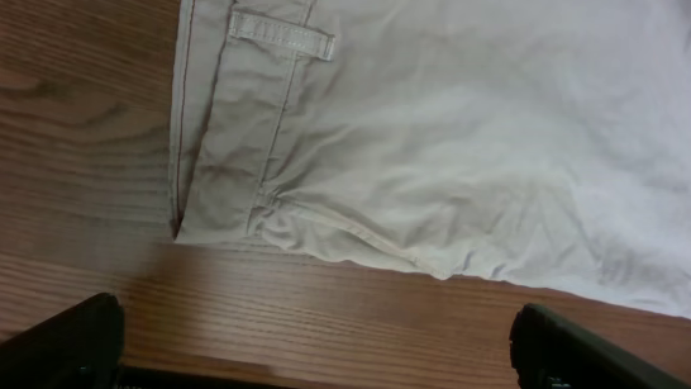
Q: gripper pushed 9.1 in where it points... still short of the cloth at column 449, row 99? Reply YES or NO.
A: NO
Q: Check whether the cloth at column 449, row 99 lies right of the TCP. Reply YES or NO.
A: YES
